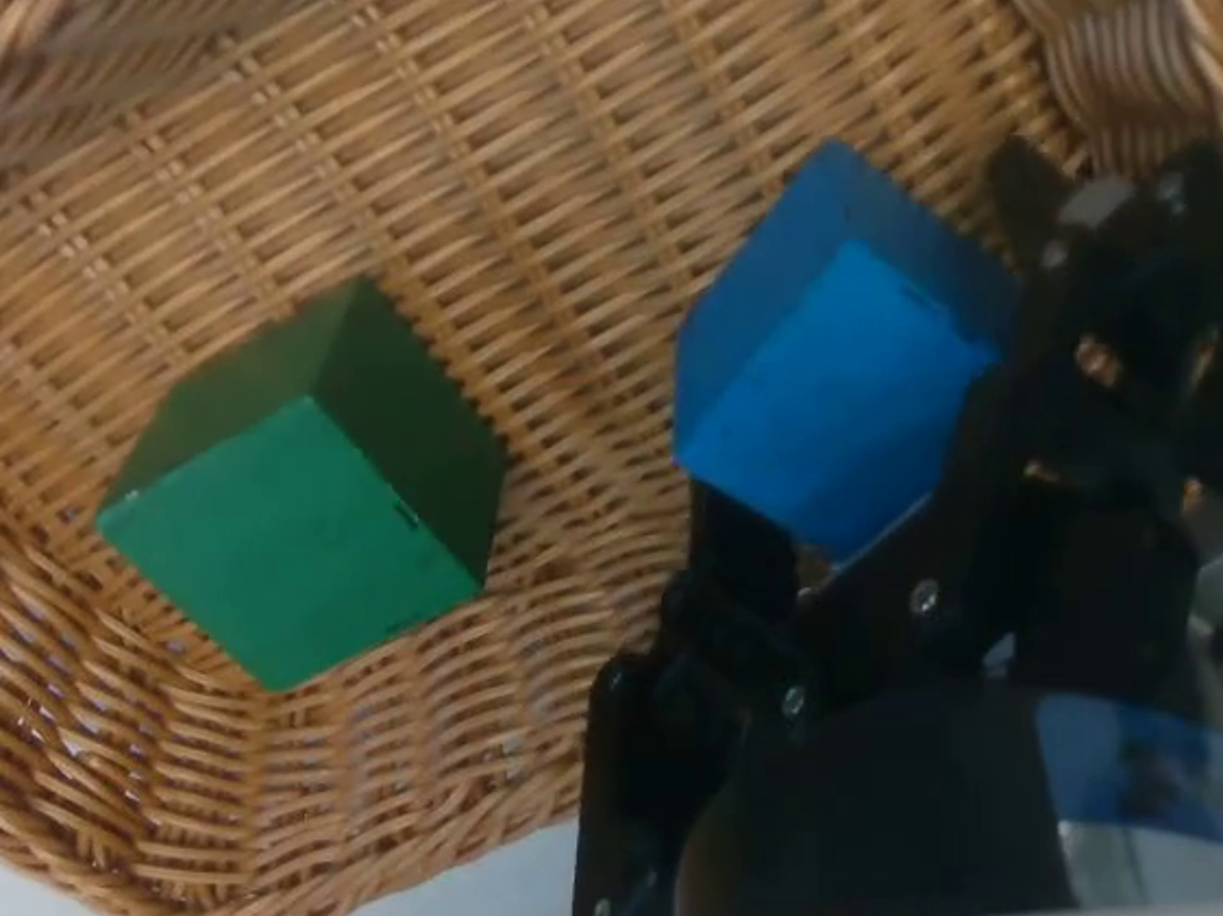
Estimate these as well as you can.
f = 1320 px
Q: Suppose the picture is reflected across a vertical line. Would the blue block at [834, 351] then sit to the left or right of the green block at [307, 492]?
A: Left.
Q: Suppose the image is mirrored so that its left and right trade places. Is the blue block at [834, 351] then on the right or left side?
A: Left.
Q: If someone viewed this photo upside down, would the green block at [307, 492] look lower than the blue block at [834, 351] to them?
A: No.
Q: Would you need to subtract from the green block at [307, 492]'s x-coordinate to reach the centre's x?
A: No.
